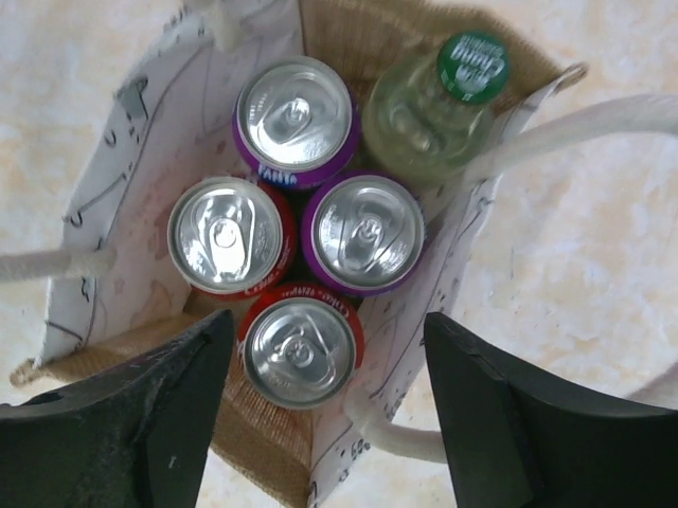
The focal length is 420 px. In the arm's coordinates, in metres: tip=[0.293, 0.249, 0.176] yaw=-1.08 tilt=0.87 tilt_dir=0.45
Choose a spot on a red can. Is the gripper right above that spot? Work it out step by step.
Red can: pixel (231, 232)
Going straight down, the gripper lands at: (324, 300)
Error right in the picture ~ -0.043 m
Error up in the picture ~ 0.031 m
Picture right, in the arm's axes = (cos(yaw), sin(yaw)) = (cos(-1.08), sin(-1.08)) = (0.471, -0.882)
Picture up, in the arm's axes = (-sin(yaw), cos(yaw)) = (0.882, 0.471)
Move = error right * picture right + error up * picture up = -0.043 * (0.471, -0.882) + 0.031 * (0.882, 0.471) = (0.007, 0.053) m
Goal = tip + move = (0.293, 0.249) + (0.007, 0.053) = (0.300, 0.302) m
Distance to move = sqrt(0.007**2 + 0.053**2) = 0.053 m
Lined up (within 0.02 m)? 0.053 >= 0.02, so no
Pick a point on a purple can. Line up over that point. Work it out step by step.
Purple can: pixel (363, 227)
Going straight down, the gripper lands at: (324, 300)
Error right in the picture ~ 0.019 m
Error up in the picture ~ 0.035 m
Picture right, in the arm's axes = (cos(yaw), sin(yaw)) = (cos(-1.08), sin(-1.08)) = (0.471, -0.882)
Picture up, in the arm's axes = (-sin(yaw), cos(yaw)) = (0.882, 0.471)
Move = error right * picture right + error up * picture up = 0.019 * (0.471, -0.882) + 0.035 * (0.882, 0.471) = (0.040, 0.000) m
Goal = tip + move = (0.293, 0.249) + (0.040, 0.000) = (0.333, 0.249) m
Distance to move = sqrt(0.040**2 + 0.000**2) = 0.040 m
Lined up before moving (within 0.02 m)? 0.040 >= 0.02, so no
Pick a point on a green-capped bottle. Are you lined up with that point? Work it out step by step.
Green-capped bottle: pixel (427, 113)
Going straight down, the gripper lands at: (324, 300)
Error right in the picture ~ 0.041 m
Error up in the picture ~ 0.081 m
Picture right, in the arm's axes = (cos(yaw), sin(yaw)) = (cos(-1.08), sin(-1.08)) = (0.471, -0.882)
Picture up, in the arm's axes = (-sin(yaw), cos(yaw)) = (0.882, 0.471)
Move = error right * picture right + error up * picture up = 0.041 * (0.471, -0.882) + 0.081 * (0.882, 0.471) = (0.091, 0.002) m
Goal = tip + move = (0.293, 0.249) + (0.091, 0.002) = (0.384, 0.251) m
Distance to move = sqrt(0.091**2 + 0.002**2) = 0.091 m
Lined up (within 0.02 m)? 0.091 >= 0.02, so no
